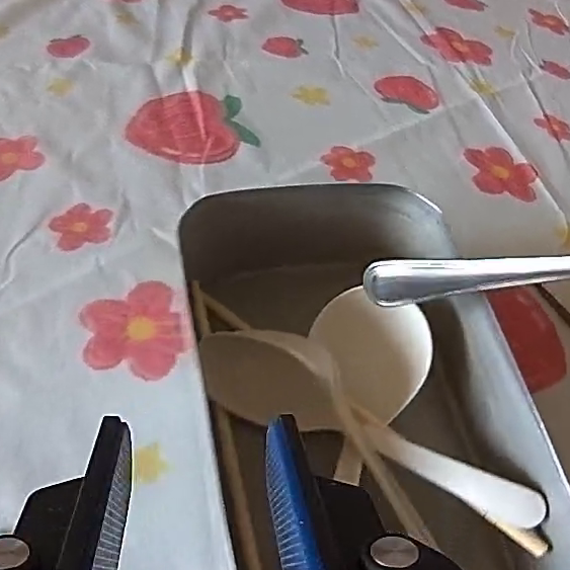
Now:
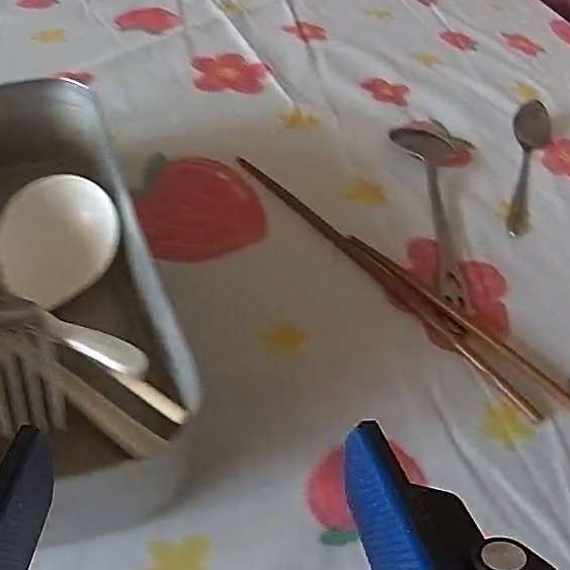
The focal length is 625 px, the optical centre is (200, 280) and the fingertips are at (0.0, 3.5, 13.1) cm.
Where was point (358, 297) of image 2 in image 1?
out of view
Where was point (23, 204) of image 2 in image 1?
[337, 309]
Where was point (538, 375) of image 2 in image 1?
out of view
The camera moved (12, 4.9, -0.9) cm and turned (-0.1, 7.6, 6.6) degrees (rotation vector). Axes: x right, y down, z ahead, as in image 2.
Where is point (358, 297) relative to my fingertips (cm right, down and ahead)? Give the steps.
In image 1: out of view, so can't triangulate
Estimated depth ≈ 28.5 cm
Right of the camera ≈ 7.4 cm
Down from the camera ≈ 0.8 cm
Offset = (right, down, depth) - fingertips = (7.4, 0.8, 28.5) - (0.0, 3.5, 13.1) = (7.4, -2.7, 15.4) cm
Between the fingers? no
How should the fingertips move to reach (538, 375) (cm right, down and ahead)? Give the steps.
In image 1: out of view, so can't triangulate
Estimated depth ≈ 25.6 cm
Right of the camera ≈ 15.6 cm
Down from the camera ≈ 4.4 cm
Offset = (right, down, depth) - fingertips = (15.6, 4.4, 25.6) - (0.0, 3.5, 13.1) = (15.6, 0.9, 12.5) cm
Between the fingers? no
